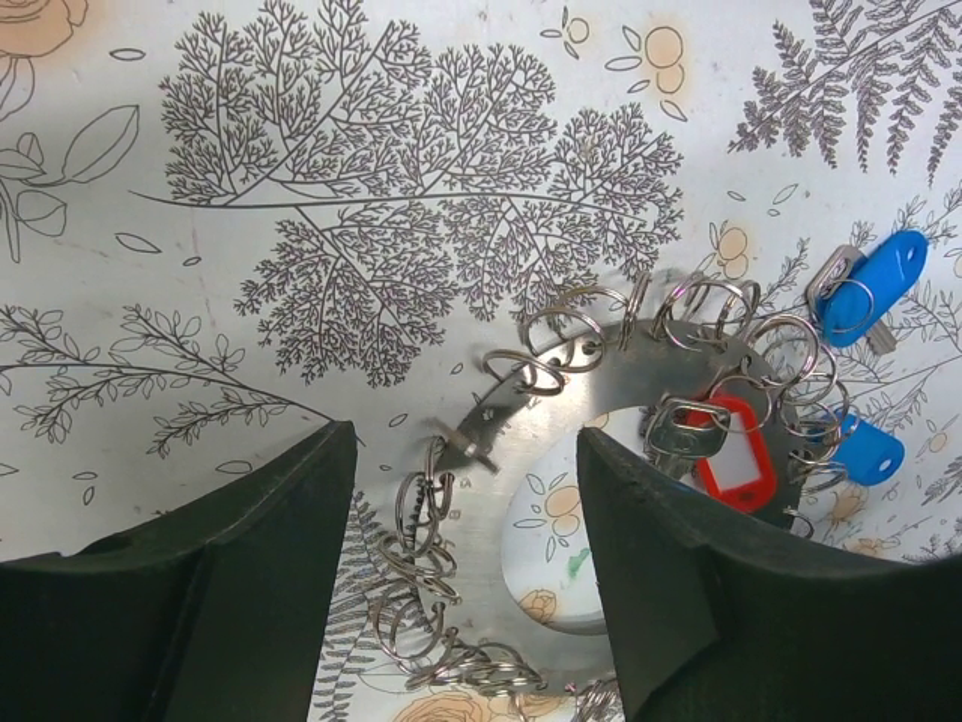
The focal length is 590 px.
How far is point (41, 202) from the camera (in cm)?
11.9
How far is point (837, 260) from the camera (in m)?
0.189
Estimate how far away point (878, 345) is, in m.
0.209
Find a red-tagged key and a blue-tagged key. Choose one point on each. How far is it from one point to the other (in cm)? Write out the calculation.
Red-tagged key: at (737, 477), depth ≈ 19.5 cm
Blue-tagged key: at (863, 297), depth ≈ 19.0 cm
Offset in the image plane ≈ 7.1 cm
Depth offset = 19.5 − 19.0 = 0.5 cm
Straight-line distance = √(offset in the image plane² + depth offset²) = √(7.1² + 0.5²) = 7.1 cm
